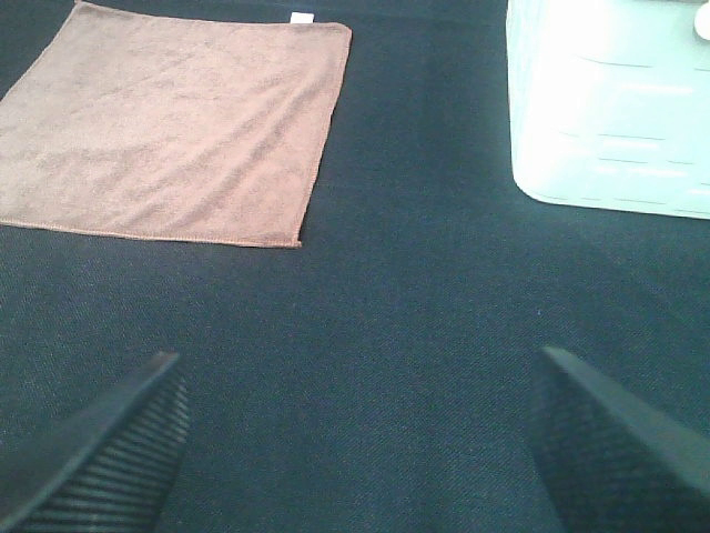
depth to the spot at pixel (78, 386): 38.5 cm
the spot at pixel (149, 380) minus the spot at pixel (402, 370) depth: -29.1 cm
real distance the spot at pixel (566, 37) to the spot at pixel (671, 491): 34.4 cm
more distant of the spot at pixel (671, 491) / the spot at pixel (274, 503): the spot at pixel (274, 503)
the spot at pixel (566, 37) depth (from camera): 35.8 cm
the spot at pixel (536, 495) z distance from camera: 34.0 cm
